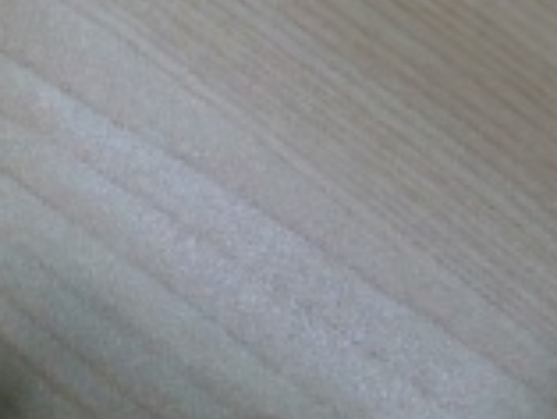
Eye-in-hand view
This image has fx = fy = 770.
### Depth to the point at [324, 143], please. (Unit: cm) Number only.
11.1

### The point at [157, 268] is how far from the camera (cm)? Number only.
10.4

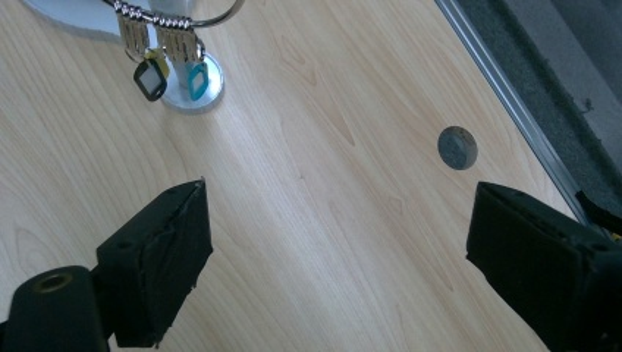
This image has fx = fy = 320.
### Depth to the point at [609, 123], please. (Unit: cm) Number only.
119.9

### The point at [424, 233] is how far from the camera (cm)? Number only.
32.3

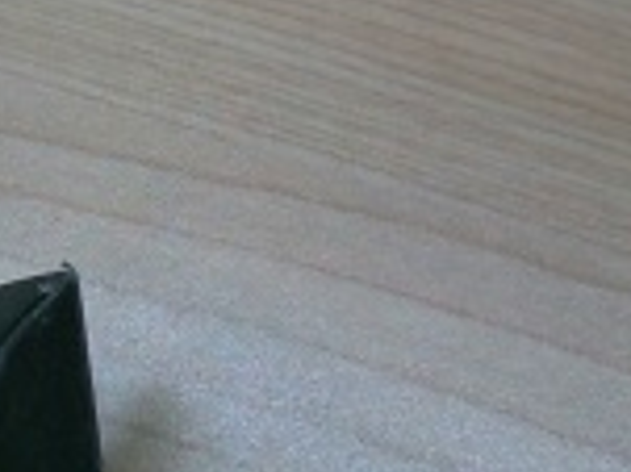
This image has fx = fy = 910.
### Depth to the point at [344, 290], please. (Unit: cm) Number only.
10.8

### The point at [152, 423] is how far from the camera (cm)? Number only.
10.3

